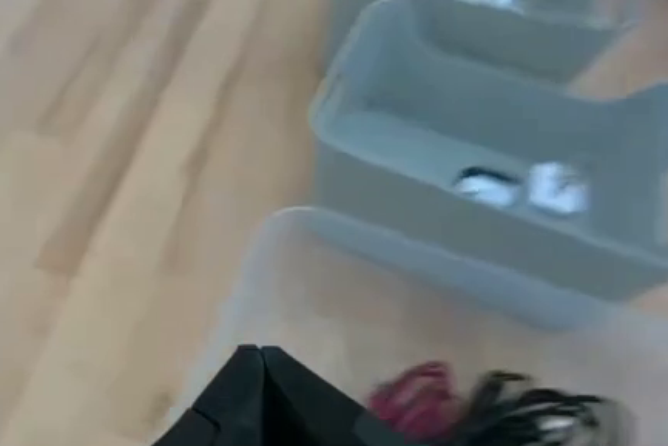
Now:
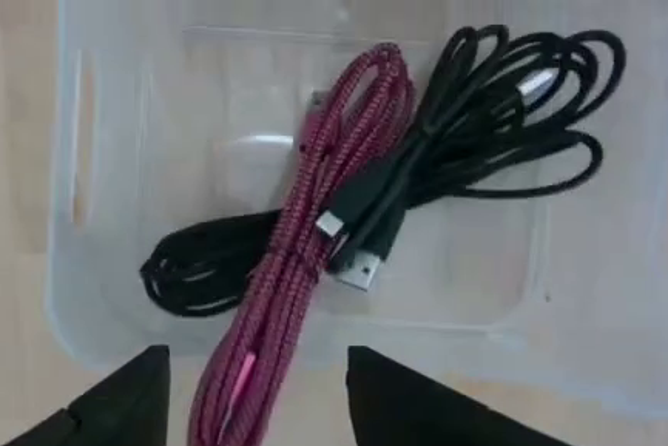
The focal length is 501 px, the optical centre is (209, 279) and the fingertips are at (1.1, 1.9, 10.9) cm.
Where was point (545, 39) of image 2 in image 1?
[553, 395]
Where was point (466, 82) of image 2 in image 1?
[495, 408]
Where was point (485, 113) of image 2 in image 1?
[511, 442]
